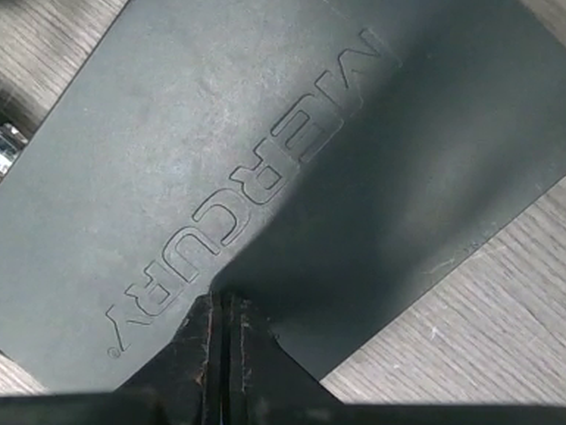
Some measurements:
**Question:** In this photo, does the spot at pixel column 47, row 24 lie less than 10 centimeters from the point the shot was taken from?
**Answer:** No.

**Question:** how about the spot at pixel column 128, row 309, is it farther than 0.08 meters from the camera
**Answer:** Yes.

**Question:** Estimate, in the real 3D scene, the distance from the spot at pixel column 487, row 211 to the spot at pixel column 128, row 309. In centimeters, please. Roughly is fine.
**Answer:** The distance is about 9 centimeters.

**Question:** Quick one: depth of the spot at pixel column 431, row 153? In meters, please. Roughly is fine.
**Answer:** 0.13 meters from the camera.

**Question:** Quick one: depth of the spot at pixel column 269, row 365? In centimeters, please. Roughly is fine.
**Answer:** Roughly 10 centimeters.

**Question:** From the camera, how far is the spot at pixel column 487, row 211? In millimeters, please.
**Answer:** The spot at pixel column 487, row 211 sits about 137 millimeters away.

